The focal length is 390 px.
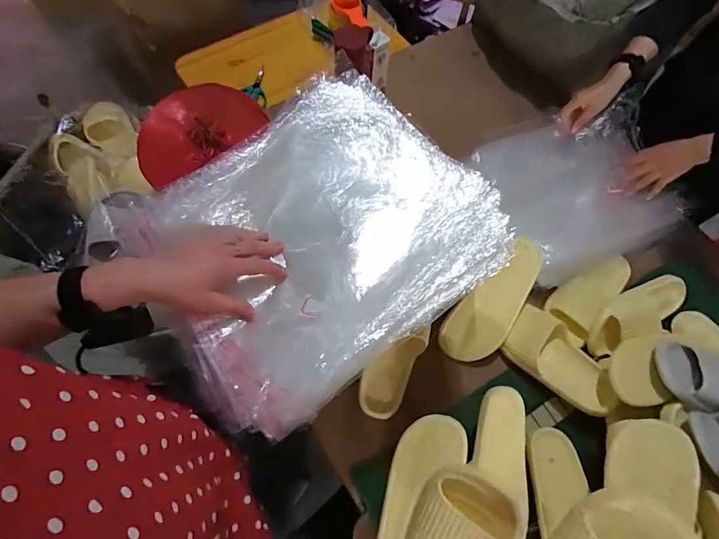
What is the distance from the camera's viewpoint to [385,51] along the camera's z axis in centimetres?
94.0

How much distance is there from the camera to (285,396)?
423 millimetres

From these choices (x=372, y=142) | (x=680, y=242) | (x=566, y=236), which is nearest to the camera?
(x=372, y=142)

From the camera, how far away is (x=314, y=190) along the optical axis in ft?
1.84

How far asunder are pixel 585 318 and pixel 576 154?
1.268ft

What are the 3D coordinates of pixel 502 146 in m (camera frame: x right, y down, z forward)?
(0.323, -0.279, 0.893)

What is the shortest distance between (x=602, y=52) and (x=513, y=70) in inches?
10.31

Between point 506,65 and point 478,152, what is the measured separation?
49.4 cm

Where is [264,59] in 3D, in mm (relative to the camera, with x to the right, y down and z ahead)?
(-257, -568, 1067)

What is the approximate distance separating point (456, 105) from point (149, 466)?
1.02 meters

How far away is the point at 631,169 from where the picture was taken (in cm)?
90.8

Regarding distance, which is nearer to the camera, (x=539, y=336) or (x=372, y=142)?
(x=372, y=142)

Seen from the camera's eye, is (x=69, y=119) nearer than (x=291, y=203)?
No

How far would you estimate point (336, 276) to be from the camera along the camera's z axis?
50.4 cm

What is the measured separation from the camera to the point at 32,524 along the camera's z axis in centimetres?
20.7

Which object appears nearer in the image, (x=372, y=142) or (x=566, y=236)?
(x=372, y=142)

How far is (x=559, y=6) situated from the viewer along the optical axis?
913 millimetres

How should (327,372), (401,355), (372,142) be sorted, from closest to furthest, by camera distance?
(327,372), (372,142), (401,355)

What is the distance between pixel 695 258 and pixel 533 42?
26.93 inches

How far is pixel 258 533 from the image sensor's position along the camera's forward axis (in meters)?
0.45

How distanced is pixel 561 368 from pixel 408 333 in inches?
16.33

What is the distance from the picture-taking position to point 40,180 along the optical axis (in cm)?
95.2

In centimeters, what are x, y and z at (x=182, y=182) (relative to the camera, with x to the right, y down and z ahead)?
(-26.3, -12.9, 58.4)
